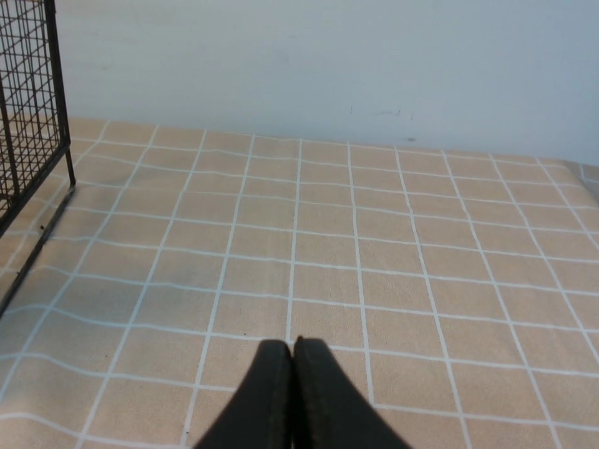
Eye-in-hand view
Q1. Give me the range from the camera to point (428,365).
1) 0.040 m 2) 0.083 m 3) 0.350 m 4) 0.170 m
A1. 3) 0.350 m

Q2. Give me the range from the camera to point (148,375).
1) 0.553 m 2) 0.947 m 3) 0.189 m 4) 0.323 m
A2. 4) 0.323 m

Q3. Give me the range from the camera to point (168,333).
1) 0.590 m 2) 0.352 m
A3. 2) 0.352 m

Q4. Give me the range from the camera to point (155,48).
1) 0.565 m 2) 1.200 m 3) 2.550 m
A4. 1) 0.565 m

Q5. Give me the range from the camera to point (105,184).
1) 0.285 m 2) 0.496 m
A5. 2) 0.496 m

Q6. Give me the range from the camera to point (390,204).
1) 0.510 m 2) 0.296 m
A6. 1) 0.510 m

